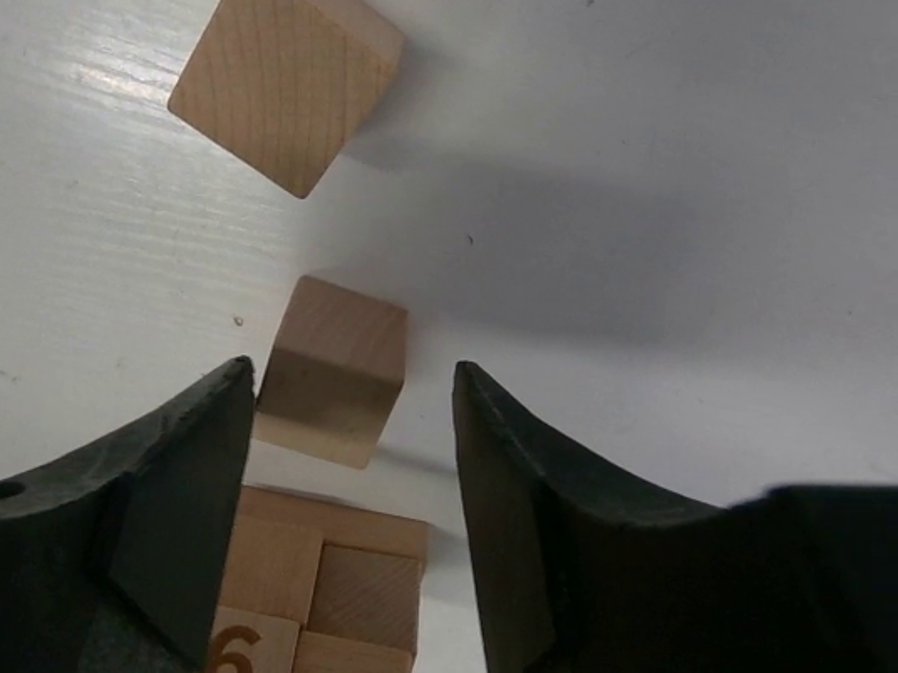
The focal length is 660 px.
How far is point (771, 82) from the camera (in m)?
0.131
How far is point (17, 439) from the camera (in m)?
0.206
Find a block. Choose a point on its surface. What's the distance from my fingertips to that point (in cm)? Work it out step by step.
Where the fingertips would meet: at (352, 376), depth ≈ 14.9 cm
Block: at (292, 62), depth ≈ 10.8 cm
Ahead = object depth - fingertip depth = 10.8 - 14.9 = -4.1 cm
Right of the fingertips ≈ -0.8 cm
Down from the fingertips ≈ -5.7 cm
Straight-line distance = √(ahead² + right² + down²) = √((-4.1)² + (-0.8)² + (-5.7)²) = 7.1 cm
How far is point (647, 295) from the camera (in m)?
0.158
